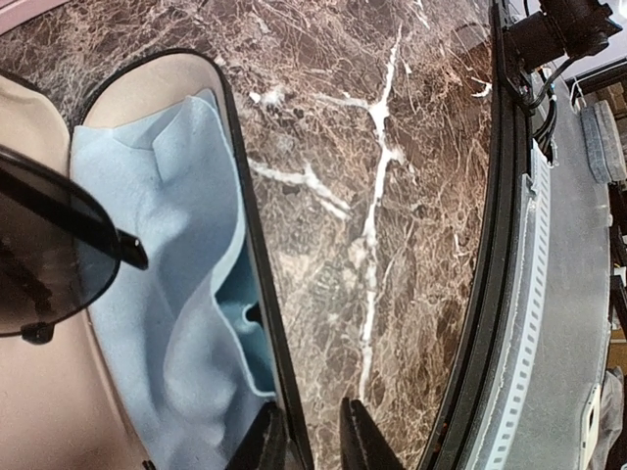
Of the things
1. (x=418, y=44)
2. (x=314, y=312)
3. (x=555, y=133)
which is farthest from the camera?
(x=555, y=133)

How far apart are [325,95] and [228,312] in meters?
0.13

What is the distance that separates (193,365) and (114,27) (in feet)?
0.47

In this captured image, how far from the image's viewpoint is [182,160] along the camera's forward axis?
0.338ft

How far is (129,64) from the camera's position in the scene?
0.12 m

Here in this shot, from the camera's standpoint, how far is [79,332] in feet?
0.30

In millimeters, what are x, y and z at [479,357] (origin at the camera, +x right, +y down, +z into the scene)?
(120, 84, 201)

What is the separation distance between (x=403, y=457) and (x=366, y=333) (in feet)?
0.28

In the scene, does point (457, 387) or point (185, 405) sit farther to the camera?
point (457, 387)

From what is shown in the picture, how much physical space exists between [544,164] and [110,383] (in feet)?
1.39

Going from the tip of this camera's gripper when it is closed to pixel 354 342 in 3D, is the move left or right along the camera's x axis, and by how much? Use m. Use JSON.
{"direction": "right", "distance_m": 0.021}

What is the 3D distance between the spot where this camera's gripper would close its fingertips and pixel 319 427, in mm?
56

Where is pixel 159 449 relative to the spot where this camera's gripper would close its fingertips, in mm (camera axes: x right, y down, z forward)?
(-53, 20, 1)

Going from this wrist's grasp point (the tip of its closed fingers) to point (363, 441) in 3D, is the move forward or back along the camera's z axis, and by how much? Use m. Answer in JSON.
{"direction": "back", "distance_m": 0.025}

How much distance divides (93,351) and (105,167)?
0.202 feet

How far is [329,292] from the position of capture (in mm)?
149

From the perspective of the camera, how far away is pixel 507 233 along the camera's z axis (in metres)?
0.24

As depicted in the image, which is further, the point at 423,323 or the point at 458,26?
the point at 458,26

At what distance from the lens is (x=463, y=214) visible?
209mm

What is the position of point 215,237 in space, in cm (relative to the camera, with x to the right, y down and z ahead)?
(-2.6, 0.0, 9.6)

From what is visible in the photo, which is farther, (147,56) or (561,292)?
(561,292)

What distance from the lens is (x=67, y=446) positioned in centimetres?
8.1

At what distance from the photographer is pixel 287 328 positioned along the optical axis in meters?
0.14

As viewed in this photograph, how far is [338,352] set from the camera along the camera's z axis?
14.7cm

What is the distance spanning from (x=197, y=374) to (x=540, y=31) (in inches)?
17.66

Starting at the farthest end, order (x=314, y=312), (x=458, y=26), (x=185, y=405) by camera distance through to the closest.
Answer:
(x=458, y=26) → (x=314, y=312) → (x=185, y=405)

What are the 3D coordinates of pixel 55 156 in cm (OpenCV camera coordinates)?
(-8.5, -2.7, 9.0)
